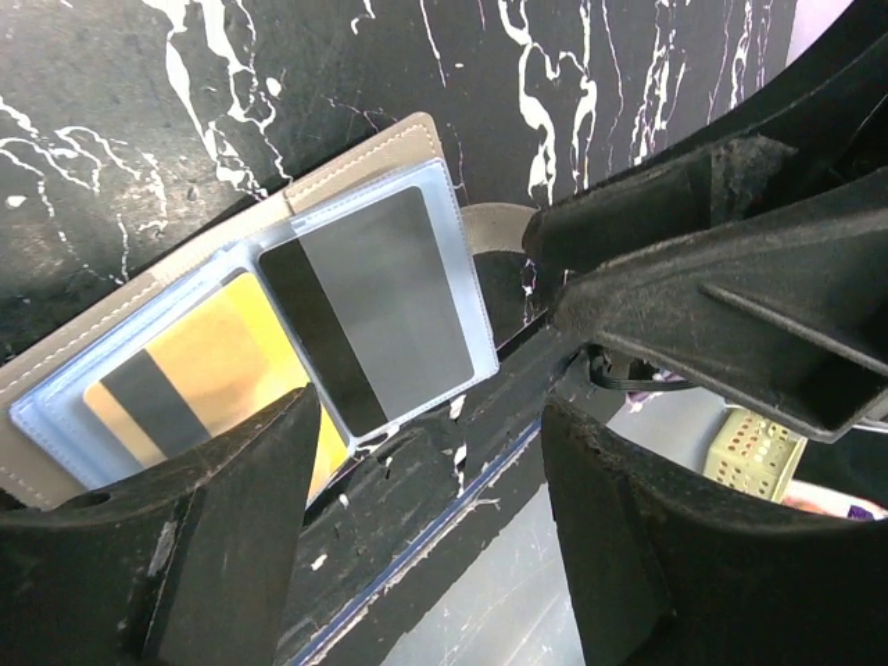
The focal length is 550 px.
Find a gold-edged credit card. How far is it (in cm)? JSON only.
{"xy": [224, 361], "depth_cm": 15.3}
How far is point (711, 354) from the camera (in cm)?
13.9
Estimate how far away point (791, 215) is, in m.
0.117
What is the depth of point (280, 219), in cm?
16.0
